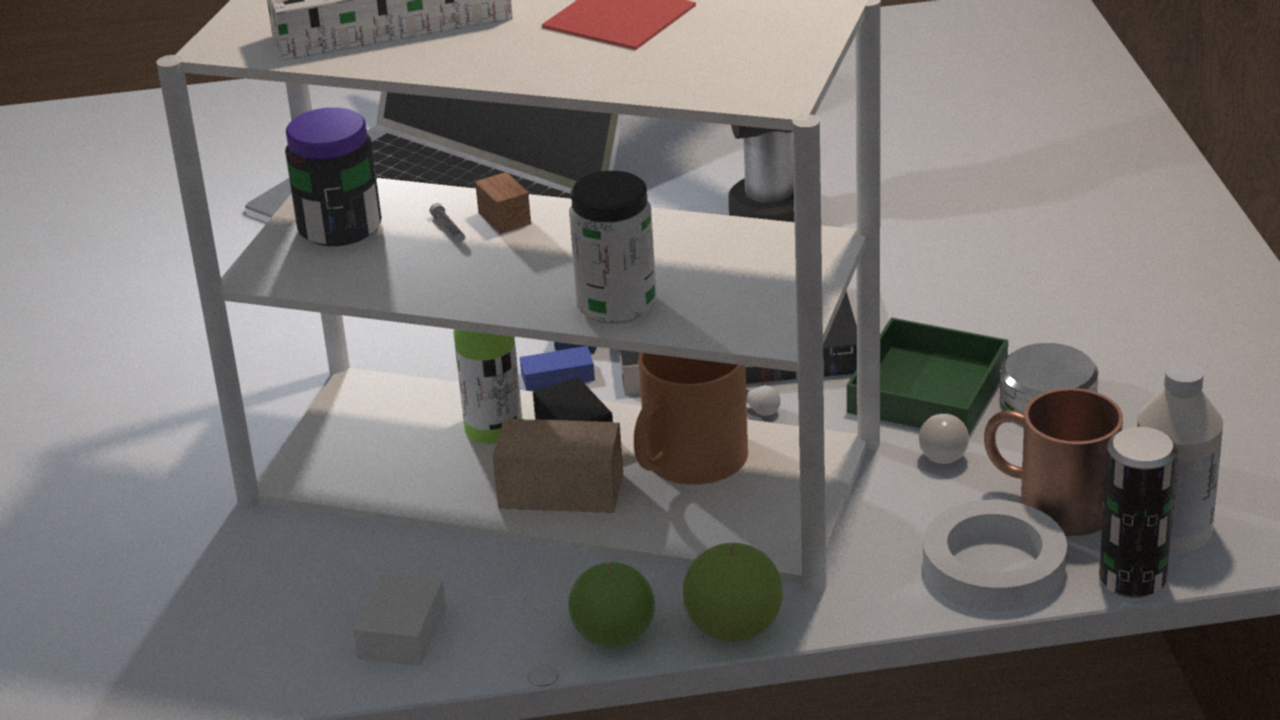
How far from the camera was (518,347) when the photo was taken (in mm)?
2241

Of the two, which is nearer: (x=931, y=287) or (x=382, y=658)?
(x=382, y=658)

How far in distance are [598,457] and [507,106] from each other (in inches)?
24.96

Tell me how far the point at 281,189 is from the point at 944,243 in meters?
0.691

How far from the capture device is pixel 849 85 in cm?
264.8

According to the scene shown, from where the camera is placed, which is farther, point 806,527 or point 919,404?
point 919,404

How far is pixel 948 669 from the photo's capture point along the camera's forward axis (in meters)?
2.794

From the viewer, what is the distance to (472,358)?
2050 mm

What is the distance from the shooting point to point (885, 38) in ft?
8.989

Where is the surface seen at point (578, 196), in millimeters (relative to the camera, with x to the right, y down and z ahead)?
(-47, -124, 1819)

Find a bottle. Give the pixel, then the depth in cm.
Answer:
(1195, 451), 187.9 cm

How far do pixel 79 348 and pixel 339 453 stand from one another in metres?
0.340

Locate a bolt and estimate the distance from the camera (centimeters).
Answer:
[446,221], 199.5 centimeters

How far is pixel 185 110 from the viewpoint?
6.048 ft

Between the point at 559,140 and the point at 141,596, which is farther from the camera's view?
the point at 559,140

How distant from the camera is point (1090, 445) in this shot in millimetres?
1909

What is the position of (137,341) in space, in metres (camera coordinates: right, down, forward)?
(-0.480, -0.018, 2.286)

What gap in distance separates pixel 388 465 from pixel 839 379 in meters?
0.416

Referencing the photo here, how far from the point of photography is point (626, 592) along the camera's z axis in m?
1.840
